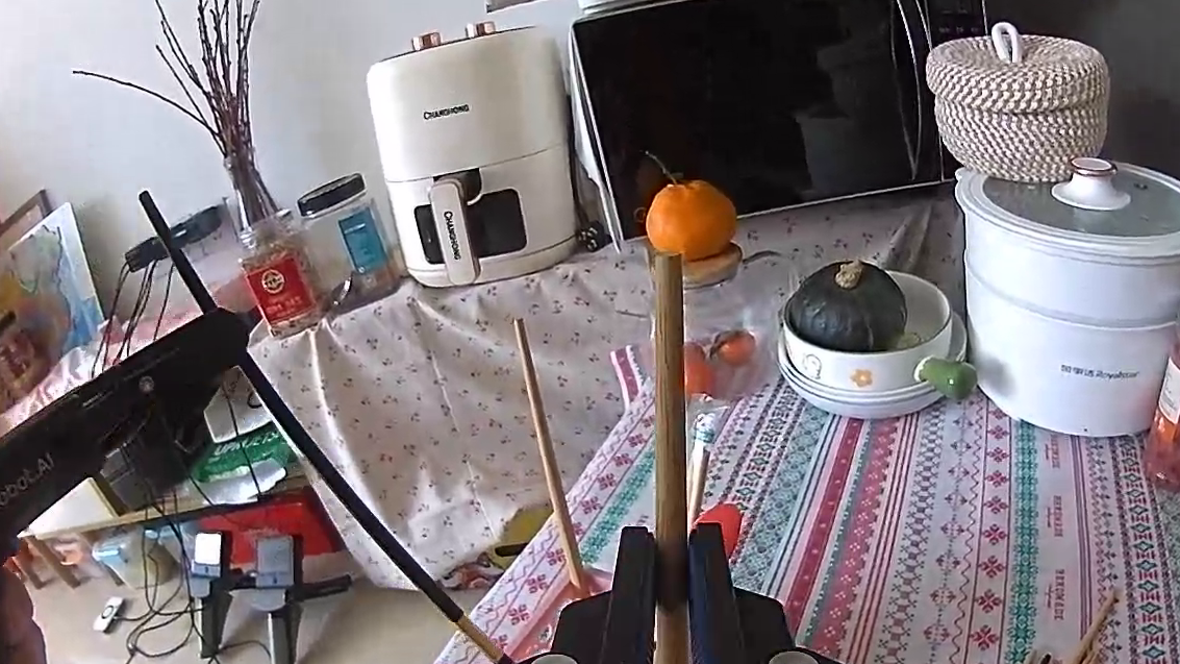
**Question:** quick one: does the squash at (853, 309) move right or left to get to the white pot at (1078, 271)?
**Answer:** right

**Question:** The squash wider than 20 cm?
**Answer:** no

